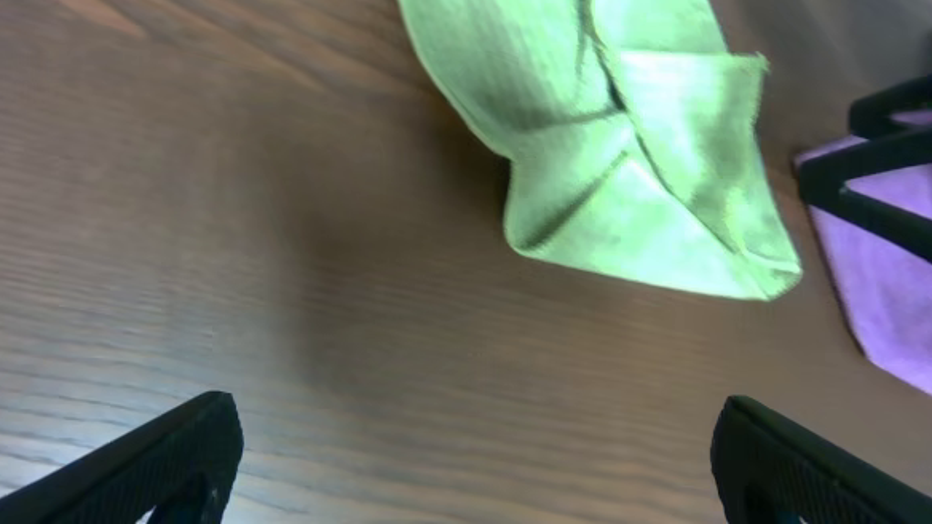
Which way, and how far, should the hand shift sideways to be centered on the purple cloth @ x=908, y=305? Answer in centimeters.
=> right: 28 centimeters
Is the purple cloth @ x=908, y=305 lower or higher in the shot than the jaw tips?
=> higher
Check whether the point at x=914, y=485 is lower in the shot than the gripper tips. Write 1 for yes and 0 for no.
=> 1
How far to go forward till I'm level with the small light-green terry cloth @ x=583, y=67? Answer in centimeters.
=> 22 centimeters
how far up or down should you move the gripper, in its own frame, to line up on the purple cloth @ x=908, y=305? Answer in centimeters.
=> down: 11 centimeters
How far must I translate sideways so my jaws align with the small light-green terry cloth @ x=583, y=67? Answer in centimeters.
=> right: 6 centimeters
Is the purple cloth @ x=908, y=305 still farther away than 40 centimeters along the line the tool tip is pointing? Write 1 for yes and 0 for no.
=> 0
